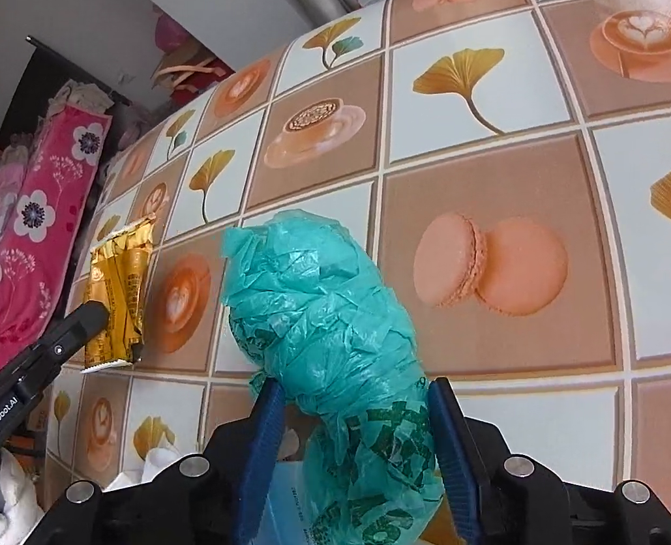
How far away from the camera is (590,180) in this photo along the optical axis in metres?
0.13

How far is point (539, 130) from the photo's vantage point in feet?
0.48

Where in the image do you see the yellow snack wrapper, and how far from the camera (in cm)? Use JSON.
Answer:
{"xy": [123, 289], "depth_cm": 21.3}

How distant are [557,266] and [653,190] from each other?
1.96 inches

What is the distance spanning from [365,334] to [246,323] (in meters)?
0.03

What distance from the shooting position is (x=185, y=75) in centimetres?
112.4

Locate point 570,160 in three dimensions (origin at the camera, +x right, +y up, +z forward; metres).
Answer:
(0.092, 0.046, 0.134)

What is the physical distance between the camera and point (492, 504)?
2.51 inches

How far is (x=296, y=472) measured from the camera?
0.13 meters

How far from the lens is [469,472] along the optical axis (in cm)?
7.2

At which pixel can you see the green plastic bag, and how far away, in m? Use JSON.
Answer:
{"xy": [332, 347], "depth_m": 0.104}

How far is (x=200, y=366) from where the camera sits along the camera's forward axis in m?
0.21

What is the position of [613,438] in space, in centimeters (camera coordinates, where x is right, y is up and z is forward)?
(8.4, -5.0, 9.1)

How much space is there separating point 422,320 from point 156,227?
0.26 metres

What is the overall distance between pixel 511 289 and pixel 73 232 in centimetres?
218.5

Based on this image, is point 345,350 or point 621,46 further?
point 621,46

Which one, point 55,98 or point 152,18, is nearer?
point 152,18

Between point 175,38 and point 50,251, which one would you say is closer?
point 175,38

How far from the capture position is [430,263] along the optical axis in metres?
0.15
